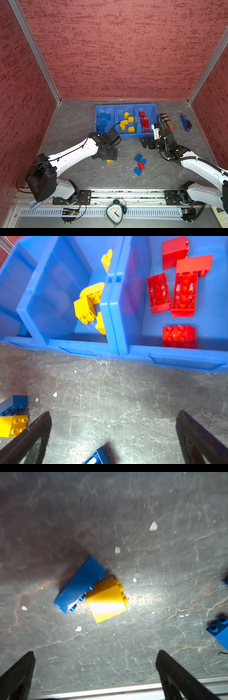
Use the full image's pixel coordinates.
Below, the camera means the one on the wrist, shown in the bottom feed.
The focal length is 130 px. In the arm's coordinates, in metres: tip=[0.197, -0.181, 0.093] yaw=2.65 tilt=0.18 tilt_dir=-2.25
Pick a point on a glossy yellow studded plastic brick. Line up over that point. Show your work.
Glossy yellow studded plastic brick: at (106, 600)
Where the gripper would land: (92, 618)
Gap right in the picture ≈ 0.014 m
Gap up in the picture ≈ 0.020 m
Picture right, in the arm's axes = (cos(yaw), sin(yaw)) = (cos(2.65), sin(2.65)) = (-0.882, 0.472)
Picture up, in the arm's axes = (-sin(yaw), cos(yaw)) = (-0.472, -0.882)
Move = gap right × picture right + gap up × picture up = 0.014 × (-0.882, 0.472) + 0.020 × (-0.472, -0.882) = (-0.022, -0.011) m
Target = tip + move = (0.197, -0.181) + (-0.022, -0.011) = (0.175, -0.192) m
Distance to move = √((-0.022)² + (-0.011)²) = 0.025 m
Already lined up (within 0.02 m)? 0.025 ≥ 0.02, so no
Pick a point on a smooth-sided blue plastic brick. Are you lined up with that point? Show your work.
Smooth-sided blue plastic brick: at (79, 585)
Where the gripper would land: (92, 618)
Gap right in the picture ≈ -0.014 m
Gap up in the picture ≈ 0.036 m
Picture right, in the arm's axes = (cos(yaw), sin(yaw)) = (cos(2.65), sin(2.65)) = (-0.882, 0.472)
Picture up, in the arm's axes = (-sin(yaw), cos(yaw)) = (-0.472, -0.882)
Move = gap right × picture right + gap up × picture up = -0.014 × (-0.882, 0.472) + 0.036 × (-0.472, -0.882) = (-0.005, -0.038) m
Target = tip + move = (0.197, -0.181) + (-0.005, -0.038) = (0.192, -0.219) m
Distance to move = √((-0.005)² + (-0.038)²) = 0.038 m
Lined up (within 0.02 m)? 0.038 ≥ 0.02, so no
